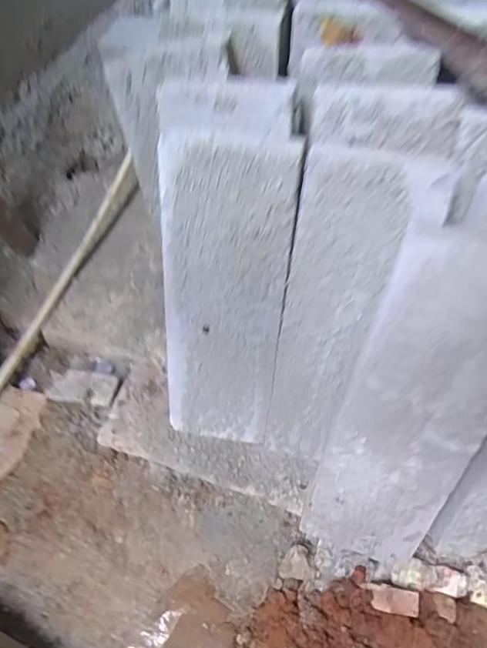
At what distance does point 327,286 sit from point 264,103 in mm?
282

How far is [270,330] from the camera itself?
824mm

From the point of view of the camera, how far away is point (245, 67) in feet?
2.673

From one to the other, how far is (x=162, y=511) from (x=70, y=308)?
0.532m

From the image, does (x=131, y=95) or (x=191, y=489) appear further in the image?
(x=191, y=489)

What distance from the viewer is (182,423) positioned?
0.998m

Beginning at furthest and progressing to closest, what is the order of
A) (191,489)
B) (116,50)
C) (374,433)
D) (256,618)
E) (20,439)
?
(116,50) > (20,439) > (191,489) > (256,618) > (374,433)

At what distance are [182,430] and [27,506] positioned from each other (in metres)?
0.360

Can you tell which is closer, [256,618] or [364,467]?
[364,467]

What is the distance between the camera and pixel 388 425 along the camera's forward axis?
74.4 cm

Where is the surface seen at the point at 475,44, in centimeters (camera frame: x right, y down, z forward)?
(32.3, -39.1, 69.0)

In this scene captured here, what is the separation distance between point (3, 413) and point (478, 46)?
1.147m

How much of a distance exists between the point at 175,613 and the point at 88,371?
0.537m

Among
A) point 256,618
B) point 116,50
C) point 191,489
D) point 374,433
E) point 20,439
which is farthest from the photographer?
point 116,50

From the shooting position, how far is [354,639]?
83.7 centimetres

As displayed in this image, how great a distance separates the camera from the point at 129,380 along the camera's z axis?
3.637 feet

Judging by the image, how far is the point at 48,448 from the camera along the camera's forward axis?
3.577 ft

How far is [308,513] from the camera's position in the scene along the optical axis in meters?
0.874

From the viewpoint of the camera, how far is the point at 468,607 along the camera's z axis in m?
0.869

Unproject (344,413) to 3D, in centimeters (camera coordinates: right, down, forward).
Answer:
(15.6, 13.9, 76.2)

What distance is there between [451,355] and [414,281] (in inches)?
4.58

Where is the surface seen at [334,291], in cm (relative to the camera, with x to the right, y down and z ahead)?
(14.0, -5.0, 75.9)

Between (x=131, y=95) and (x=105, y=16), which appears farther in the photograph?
(x=105, y=16)
